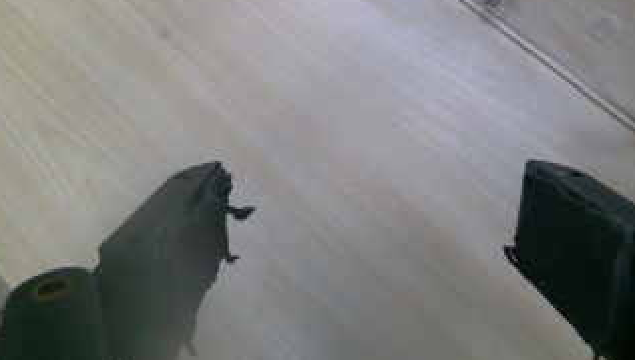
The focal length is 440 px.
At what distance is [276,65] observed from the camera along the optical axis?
7.88 inches

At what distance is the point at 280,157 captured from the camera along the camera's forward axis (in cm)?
19.9

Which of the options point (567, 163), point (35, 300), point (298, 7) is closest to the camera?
point (35, 300)

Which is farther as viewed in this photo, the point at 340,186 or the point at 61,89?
the point at 61,89

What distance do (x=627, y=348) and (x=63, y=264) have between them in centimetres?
23.6

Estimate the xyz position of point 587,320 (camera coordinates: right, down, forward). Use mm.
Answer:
(48, 25, 77)

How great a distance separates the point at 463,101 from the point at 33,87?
21.9cm

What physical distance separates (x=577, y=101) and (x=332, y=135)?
0.101m

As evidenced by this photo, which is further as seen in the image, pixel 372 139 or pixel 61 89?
pixel 61 89

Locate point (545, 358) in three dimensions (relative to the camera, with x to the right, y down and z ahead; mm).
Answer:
(90, 70, 170)

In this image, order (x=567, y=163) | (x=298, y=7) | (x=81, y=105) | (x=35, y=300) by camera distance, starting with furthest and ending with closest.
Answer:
(x=81, y=105) > (x=298, y=7) > (x=567, y=163) > (x=35, y=300)

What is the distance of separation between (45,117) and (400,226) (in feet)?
0.624

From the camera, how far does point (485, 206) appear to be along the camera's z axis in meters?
0.177

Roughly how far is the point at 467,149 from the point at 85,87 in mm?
190

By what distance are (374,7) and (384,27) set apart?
10mm

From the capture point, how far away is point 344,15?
0.192 meters

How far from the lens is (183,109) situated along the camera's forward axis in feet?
0.692

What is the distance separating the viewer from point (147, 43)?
21.7 centimetres

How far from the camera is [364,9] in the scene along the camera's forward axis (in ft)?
0.624

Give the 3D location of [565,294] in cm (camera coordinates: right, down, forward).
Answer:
(4.8, 2.2, 8.2)

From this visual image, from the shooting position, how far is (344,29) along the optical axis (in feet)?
0.631

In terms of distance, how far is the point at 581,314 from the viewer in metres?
0.078
